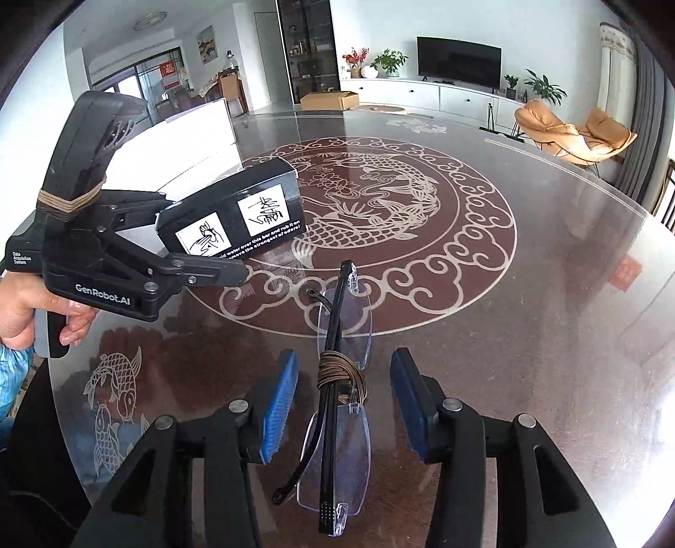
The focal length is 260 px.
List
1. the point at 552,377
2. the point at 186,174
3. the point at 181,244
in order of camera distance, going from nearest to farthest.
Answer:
the point at 552,377 → the point at 181,244 → the point at 186,174

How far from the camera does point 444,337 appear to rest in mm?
135

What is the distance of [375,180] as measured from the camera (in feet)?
0.832

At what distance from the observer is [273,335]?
0.147m

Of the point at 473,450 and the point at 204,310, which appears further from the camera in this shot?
the point at 204,310

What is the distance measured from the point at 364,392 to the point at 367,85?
127.04 inches

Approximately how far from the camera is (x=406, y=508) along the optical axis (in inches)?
3.20

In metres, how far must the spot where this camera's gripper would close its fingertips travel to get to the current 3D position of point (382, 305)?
0.043

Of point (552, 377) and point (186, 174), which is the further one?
point (186, 174)

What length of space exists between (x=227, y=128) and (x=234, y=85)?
14.445 ft

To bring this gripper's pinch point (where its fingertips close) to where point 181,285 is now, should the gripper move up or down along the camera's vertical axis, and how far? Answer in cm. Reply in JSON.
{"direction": "up", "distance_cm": 3.9}

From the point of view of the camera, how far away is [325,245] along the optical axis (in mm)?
192

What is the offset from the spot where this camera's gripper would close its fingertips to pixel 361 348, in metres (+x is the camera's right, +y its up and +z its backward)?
(0.010, 0.005, -0.007)

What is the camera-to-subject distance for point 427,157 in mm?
290

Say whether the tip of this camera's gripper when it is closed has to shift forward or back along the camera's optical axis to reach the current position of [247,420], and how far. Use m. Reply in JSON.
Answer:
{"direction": "back", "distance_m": 0.060}

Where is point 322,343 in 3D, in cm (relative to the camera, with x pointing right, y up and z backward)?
(-1.1, -3.0, -14.1)

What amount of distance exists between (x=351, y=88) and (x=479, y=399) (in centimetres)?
336.3

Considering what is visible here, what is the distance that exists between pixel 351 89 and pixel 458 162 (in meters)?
3.081

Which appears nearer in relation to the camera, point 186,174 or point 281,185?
point 281,185

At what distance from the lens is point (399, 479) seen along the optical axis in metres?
0.091

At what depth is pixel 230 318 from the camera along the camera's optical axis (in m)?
0.158

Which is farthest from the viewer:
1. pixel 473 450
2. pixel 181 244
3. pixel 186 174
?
pixel 186 174

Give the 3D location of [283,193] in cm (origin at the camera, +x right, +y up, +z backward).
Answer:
(-4.1, 6.7, -17.0)

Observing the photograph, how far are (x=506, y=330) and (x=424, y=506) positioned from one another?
0.351 feet

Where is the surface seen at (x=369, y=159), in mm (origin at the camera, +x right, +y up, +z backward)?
(35, 162, -293)

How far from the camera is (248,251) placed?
0.610 feet

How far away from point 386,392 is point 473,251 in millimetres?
122
